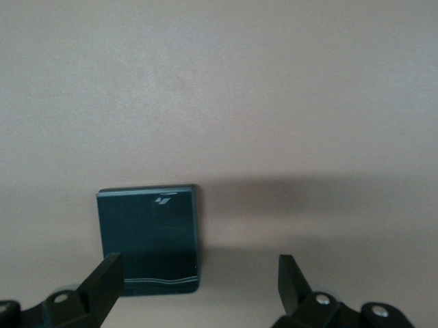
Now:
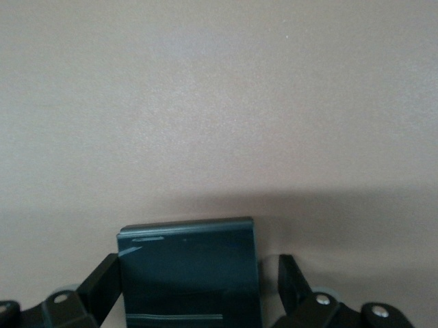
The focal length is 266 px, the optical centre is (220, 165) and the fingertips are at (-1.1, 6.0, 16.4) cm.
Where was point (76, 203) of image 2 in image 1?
[63, 171]
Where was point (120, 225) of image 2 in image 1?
[99, 188]
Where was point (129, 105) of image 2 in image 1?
[106, 99]
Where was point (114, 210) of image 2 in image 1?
[94, 177]
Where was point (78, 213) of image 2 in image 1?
[66, 179]
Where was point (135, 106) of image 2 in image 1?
[110, 101]
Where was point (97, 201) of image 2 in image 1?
[81, 171]
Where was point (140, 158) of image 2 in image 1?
[114, 140]
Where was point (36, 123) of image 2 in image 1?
[31, 109]
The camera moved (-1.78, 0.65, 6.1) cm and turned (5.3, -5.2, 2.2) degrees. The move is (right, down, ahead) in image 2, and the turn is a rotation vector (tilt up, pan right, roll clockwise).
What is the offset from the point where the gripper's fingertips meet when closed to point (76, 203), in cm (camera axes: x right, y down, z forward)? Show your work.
Match in image 1: (63, 171)
Lens distortion: small
Without the rotation = (63, 171) rotated by (-5.3, 5.2, -2.2) degrees = (94, 200)
Disparity in x = 94 - 76 = 18 px
Pixels from centre = 94 - 220 = -126 px
Depth = (focal length * move right - pixels from centre * move ahead) / disparity = (266 * (-1.78) - (-126) * 6.1) / 18 = (-473.48 - (-768.6)) / 18 = 295.12 / 18 = 16.4 cm
Right of the camera = (x - centre x) * depth / focal length = (76 - 220) * 16.4 / 266 = -8.9 cm
Down from the camera = (y - centre y) * depth / focal length = (203 - 165) * 16.4 / 266 = 2.3 cm
Offset = (right, down, depth) - fingertips = (-8.9, 2.3, 16.4) - (-1.1, 6.0, 16.4) = (-7.8, -3.7, 0.0) cm
Would the fingertips close on that exact spot? no
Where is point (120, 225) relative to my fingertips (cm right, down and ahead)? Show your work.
Match in image 1: (99, 188)
Lens distortion: small
Without the rotation = (99, 188) rotated by (-5.3, 5.2, -2.2) degrees = (127, 216)
Disparity in y = 216 - 225 = -9 px, too small to triangulate
Estimated depth ≈ 15.6 cm
Right of the camera = (x - centre x) * depth / focal length = (120 - 220) * 15.6 / 266 = -5.9 cm
Down from the camera = (y - centre y) * depth / focal length = (225 - 165) * 15.6 / 266 = 3.5 cm
Offset = (right, down, depth) - fingertips = (-5.9, 3.5, 15.6) - (-1.1, 6.0, 16.4) = (-4.8, -2.5, -0.8) cm
Would the fingertips close on that exact spot? no
